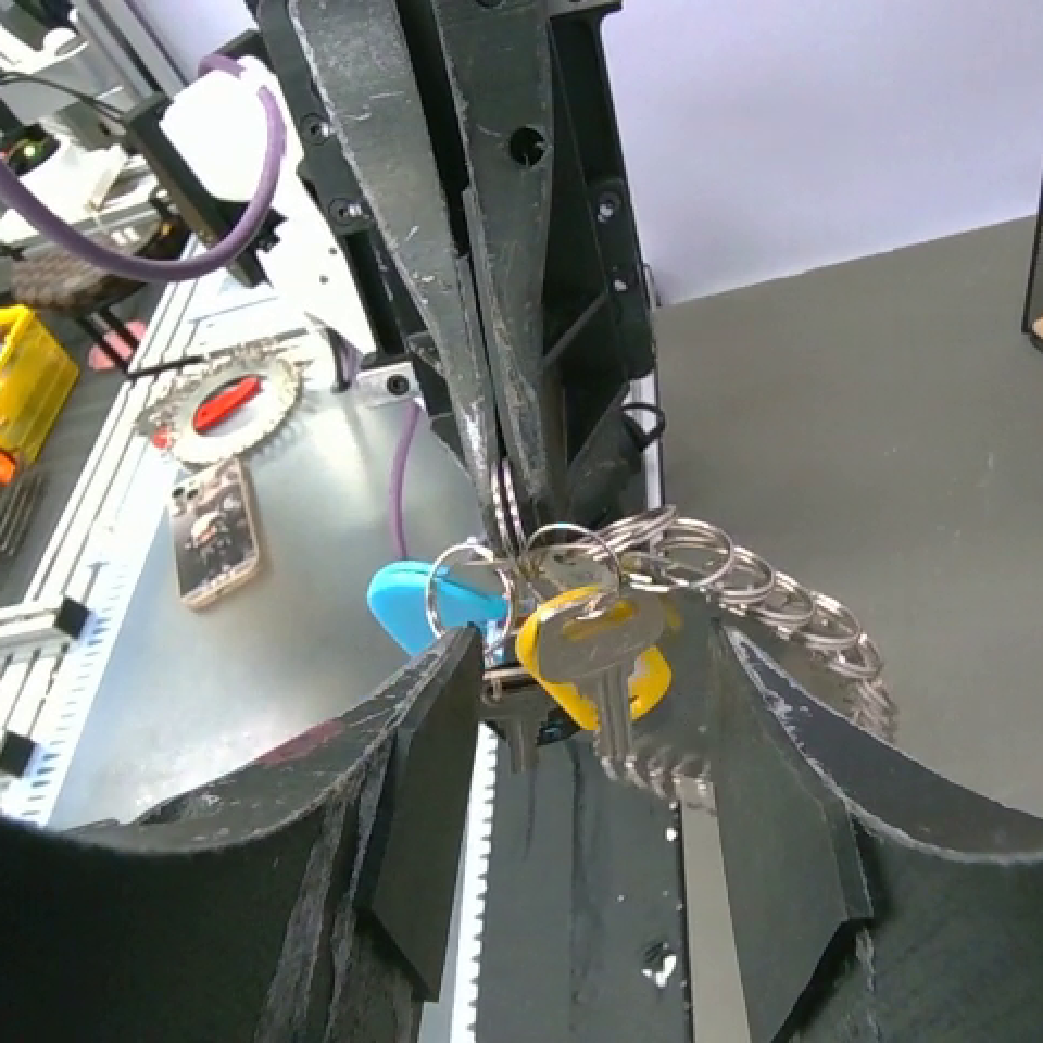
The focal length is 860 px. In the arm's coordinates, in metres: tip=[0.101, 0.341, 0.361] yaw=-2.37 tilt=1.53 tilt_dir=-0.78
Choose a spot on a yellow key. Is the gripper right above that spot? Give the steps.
Yellow key: at (563, 650)
Spot straight below the gripper: (597, 650)
Gap right in the picture ~ -0.005 m
Gap up in the picture ~ 0.001 m
Picture right, in the arm's axes = (cos(yaw), sin(yaw)) = (cos(-2.37), sin(-2.37)) = (-0.717, -0.697)
Picture up, in the arm's axes = (-sin(yaw), cos(yaw)) = (0.697, -0.717)
Move = gap right * picture right + gap up * picture up = -0.005 * (-0.717, -0.697) + 0.001 * (0.697, -0.717) = (0.004, 0.003) m
Goal = tip + move = (0.101, 0.341) + (0.004, 0.003) = (0.105, 0.344) m
Distance to move = sqrt(0.004**2 + 0.003**2) = 0.005 m
Lined up (within 0.02 m)? 0.005 < 0.02, so yes
